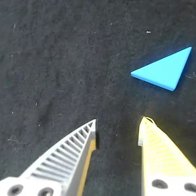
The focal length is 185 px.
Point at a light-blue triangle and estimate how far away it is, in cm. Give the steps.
Pixel: (163, 70)
Edges: (160, 59), (173, 90)
Apparent span = sqrt((173 - 160)^2 + (90 - 59)^2) = 34 px
Actual span: about 2.5 cm
Distance = focal length * actual span / apparent span = 185 * 2.5 / 34 = 13.6 cm
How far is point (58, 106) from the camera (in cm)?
15.6
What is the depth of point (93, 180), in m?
0.14
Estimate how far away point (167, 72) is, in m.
0.13
